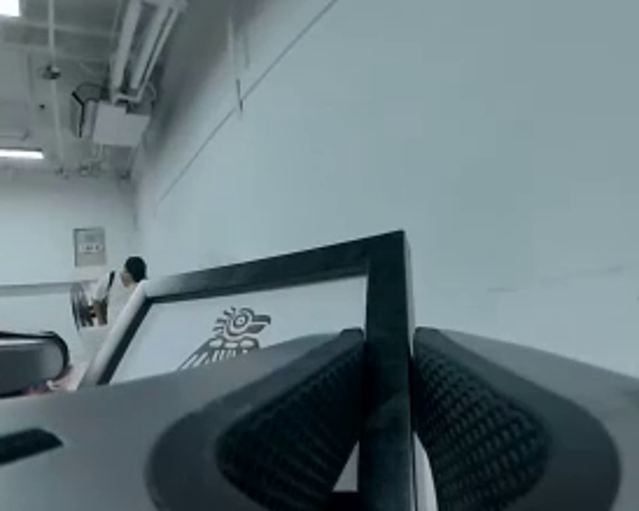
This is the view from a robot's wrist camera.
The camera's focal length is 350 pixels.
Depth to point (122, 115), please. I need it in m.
3.12 meters.
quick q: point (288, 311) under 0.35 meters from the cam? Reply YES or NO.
YES.
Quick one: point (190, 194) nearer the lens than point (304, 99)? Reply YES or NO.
NO.
